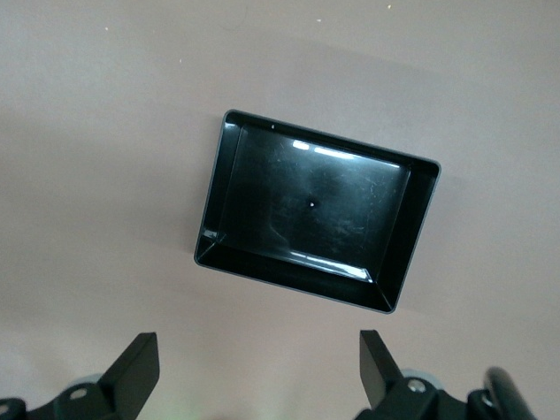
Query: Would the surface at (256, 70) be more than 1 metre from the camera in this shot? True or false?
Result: False
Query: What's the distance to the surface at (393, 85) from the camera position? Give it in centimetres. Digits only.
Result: 56
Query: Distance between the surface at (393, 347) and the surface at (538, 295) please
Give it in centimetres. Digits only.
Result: 27
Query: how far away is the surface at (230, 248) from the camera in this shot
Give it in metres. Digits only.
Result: 0.62
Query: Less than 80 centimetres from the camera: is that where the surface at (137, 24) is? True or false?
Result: True
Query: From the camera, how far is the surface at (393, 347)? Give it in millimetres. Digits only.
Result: 636
